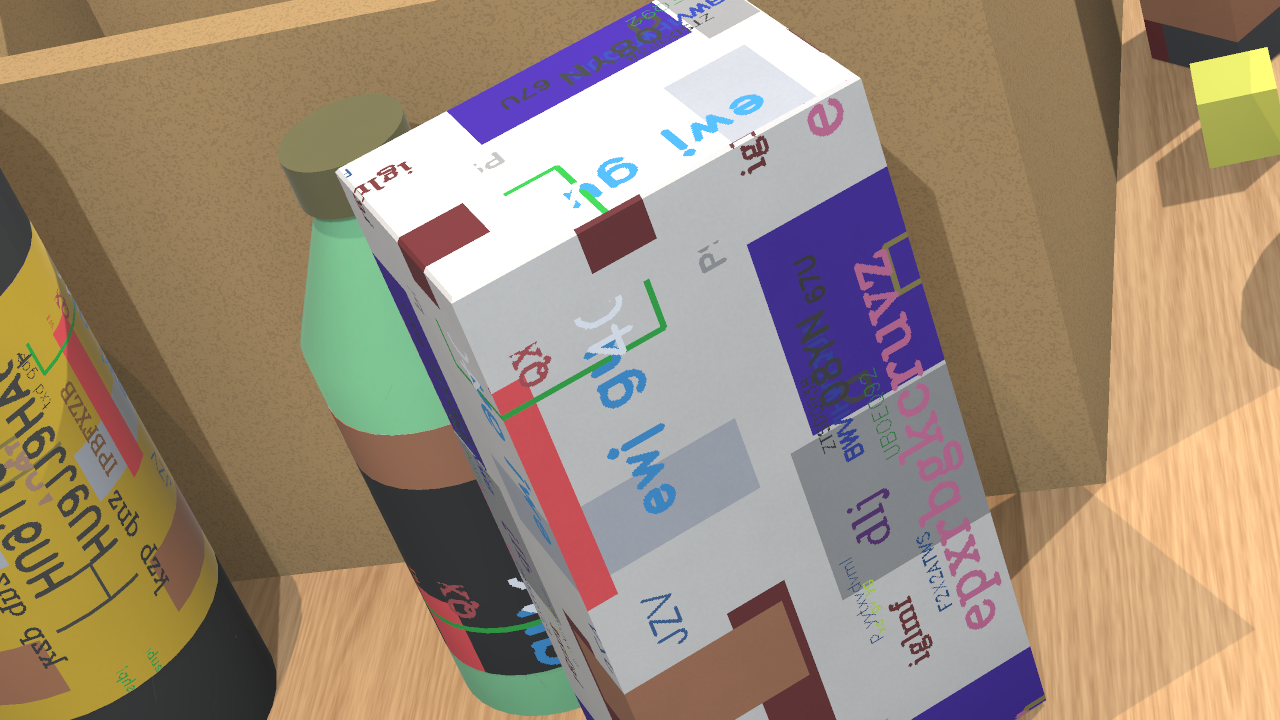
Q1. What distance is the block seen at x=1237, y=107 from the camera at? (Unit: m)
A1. 0.698 m

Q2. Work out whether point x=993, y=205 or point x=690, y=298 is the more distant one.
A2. point x=993, y=205

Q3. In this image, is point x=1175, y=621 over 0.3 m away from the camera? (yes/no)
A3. yes

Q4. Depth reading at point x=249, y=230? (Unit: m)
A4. 0.616 m

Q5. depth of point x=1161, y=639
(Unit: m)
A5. 0.574 m

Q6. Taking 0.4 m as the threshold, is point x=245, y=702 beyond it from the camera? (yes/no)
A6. yes

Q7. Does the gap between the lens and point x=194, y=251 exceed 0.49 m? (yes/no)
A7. yes

